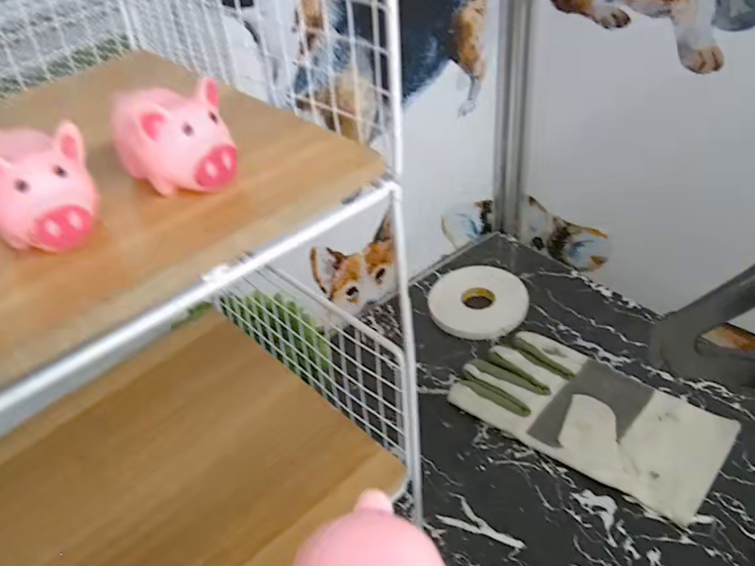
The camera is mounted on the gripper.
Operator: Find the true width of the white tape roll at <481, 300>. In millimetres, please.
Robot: approx. 121 millimetres
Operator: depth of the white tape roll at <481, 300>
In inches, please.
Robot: approx. 32.4 inches
